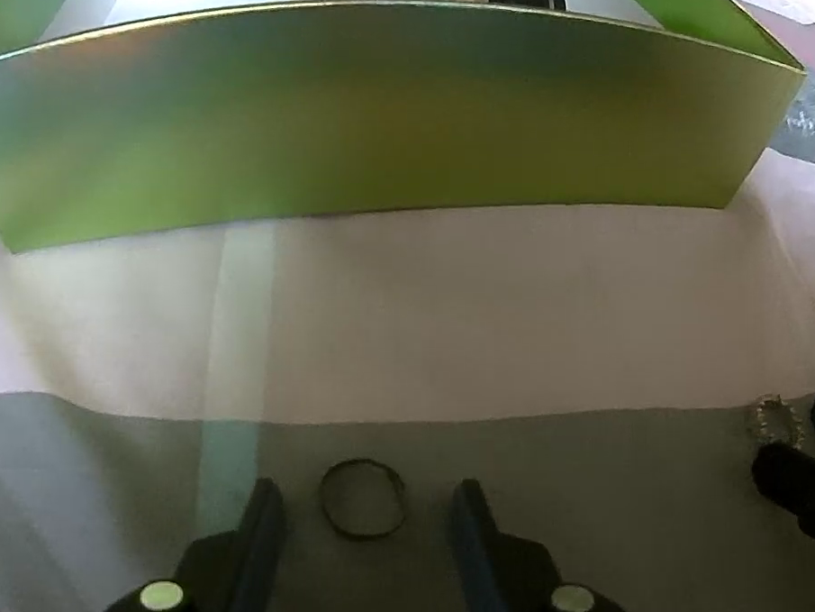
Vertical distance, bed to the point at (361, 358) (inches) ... 0.0
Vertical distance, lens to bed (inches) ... 4.9
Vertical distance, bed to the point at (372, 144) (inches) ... 1.1
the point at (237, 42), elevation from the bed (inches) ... 2.4
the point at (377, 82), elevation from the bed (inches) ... 1.9
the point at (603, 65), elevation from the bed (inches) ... 2.2
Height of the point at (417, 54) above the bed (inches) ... 2.2
